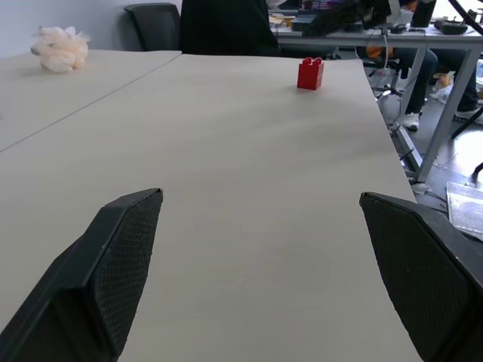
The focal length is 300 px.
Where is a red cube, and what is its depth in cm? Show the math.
Location: (311, 69)
Endpoints: (308, 88), (312, 60)
Span in pixels = √((312 − 308)² + (88 − 60)²) = 28 px
Actual span ≈ 4.6 cm
Depth = focal length × actual span ÷ span in pixels = 300 × 4.6 ÷ 28 = 49.3 cm
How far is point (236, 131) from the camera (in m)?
0.350
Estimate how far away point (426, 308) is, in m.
0.066
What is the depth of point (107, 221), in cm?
7.1
